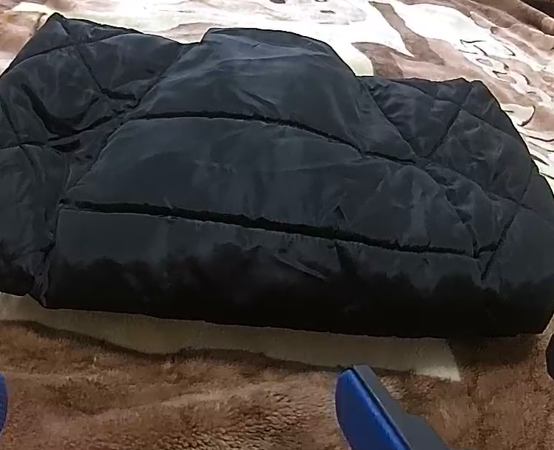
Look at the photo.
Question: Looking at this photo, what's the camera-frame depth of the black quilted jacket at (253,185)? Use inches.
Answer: 11.6in

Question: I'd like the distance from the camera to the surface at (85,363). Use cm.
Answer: 29.1cm

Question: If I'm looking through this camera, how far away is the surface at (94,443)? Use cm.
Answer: 21.0cm

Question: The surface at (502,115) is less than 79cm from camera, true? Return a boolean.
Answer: true

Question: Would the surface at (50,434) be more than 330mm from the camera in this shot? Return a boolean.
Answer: false

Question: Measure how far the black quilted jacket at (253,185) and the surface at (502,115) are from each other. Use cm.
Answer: 28.1cm

